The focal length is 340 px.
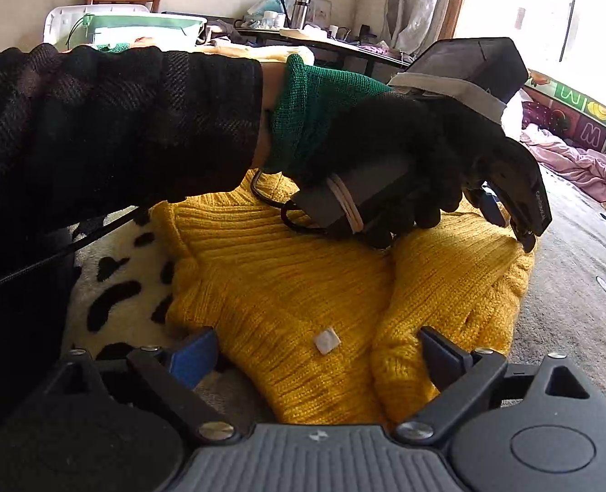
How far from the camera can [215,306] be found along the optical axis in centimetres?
14.3

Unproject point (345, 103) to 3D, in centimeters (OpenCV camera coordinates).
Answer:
(2.2, -7.4, 16.5)

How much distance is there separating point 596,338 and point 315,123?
28.4cm

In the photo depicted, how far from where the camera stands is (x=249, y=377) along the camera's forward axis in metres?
0.14

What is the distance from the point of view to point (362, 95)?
0.17 metres

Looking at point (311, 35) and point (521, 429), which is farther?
point (311, 35)

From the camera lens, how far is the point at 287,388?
125mm

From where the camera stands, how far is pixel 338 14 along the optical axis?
190.2cm

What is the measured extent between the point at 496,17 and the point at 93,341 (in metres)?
2.14

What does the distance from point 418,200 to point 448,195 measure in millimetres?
19

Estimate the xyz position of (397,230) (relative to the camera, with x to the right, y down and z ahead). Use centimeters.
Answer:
(5.7, -1.0, 20.2)

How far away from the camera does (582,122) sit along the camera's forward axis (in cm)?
111.4

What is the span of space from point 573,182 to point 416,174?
3.816 ft

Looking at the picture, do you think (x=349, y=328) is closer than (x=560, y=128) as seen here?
Yes

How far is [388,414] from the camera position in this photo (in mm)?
124

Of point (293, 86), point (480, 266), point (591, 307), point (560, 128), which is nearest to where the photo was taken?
point (293, 86)

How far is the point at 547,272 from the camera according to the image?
0.28 meters

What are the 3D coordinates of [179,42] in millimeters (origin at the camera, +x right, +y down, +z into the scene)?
(-487, -794, 1089)

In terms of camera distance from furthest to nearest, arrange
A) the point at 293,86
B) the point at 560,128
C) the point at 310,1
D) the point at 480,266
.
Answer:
1. the point at 310,1
2. the point at 560,128
3. the point at 480,266
4. the point at 293,86

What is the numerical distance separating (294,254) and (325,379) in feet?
0.25

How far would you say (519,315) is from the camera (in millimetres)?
211

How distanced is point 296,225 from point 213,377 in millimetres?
104

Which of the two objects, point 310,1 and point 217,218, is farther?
point 310,1
